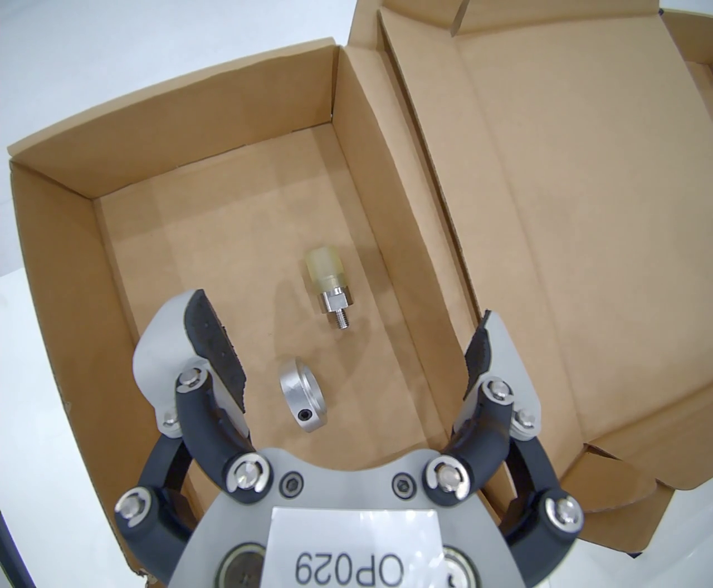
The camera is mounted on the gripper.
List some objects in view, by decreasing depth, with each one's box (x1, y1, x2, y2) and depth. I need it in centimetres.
brown cardboard box: [10, 0, 713, 550]; 21.3 cm
metal threaded bolt fitting: [305, 246, 353, 330]; 19.0 cm
silver metal shaft collar: [280, 357, 327, 432]; 15.9 cm

